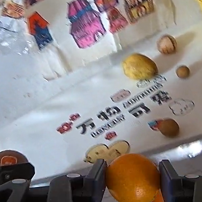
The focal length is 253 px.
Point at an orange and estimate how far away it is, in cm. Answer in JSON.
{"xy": [132, 180], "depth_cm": 12.3}
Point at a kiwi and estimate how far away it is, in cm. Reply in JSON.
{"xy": [6, 159], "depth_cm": 24.0}
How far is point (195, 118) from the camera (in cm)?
38.5
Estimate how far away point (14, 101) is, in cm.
52.9
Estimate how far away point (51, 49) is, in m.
0.522
